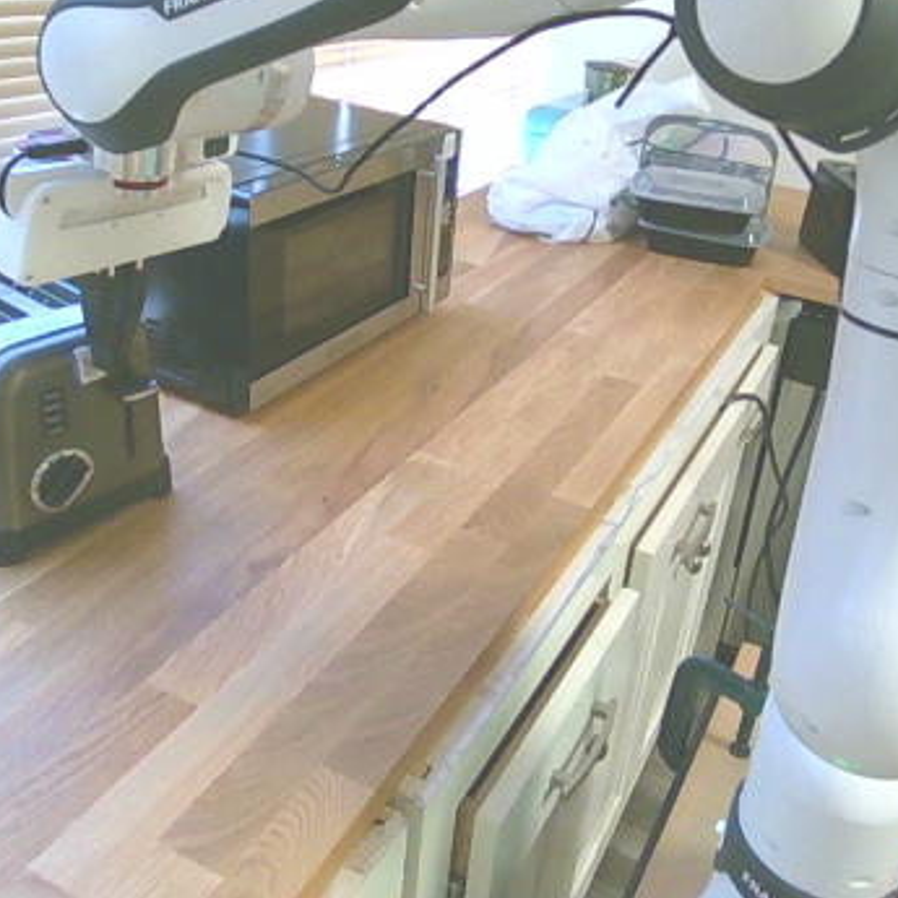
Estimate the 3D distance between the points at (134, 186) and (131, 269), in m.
0.08
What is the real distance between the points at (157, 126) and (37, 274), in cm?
18.7
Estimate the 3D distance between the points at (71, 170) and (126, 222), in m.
0.06
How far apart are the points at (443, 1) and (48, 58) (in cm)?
23.6
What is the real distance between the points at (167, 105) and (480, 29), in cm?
18.3
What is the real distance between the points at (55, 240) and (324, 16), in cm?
30.3
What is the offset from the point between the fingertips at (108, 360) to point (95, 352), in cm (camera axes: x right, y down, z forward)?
-0.7, -0.6, -0.8
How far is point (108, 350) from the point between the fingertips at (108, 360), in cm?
2.3
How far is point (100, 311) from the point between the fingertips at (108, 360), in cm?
5.4
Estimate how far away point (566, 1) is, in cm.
54.0
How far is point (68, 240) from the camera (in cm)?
72.9
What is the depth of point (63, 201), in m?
0.71
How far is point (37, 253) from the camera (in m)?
0.71
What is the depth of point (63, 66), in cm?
58.3
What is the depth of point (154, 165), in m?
0.74
